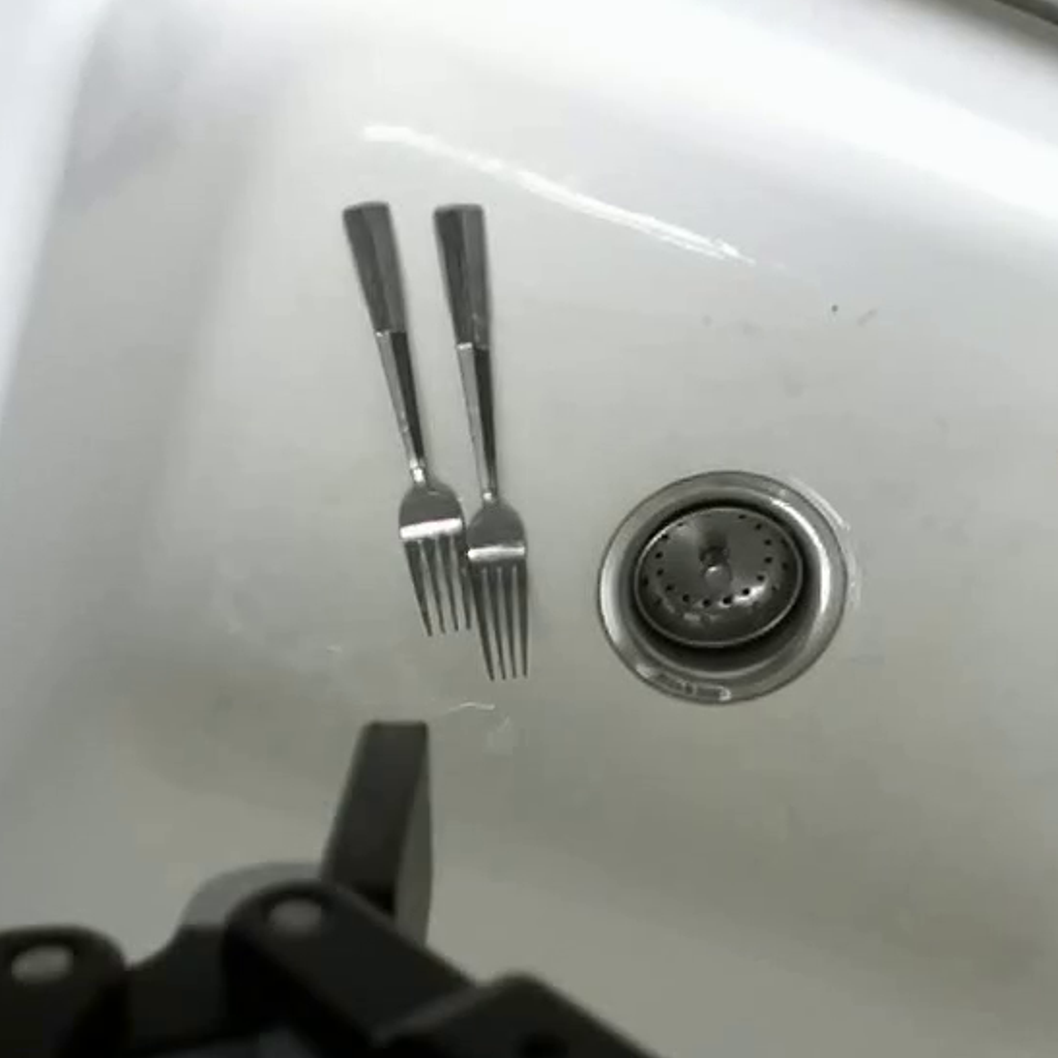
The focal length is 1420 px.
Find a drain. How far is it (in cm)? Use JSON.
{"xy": [720, 581], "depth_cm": 65.7}
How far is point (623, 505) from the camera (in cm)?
64.2
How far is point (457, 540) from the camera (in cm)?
64.4
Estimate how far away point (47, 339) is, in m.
0.450
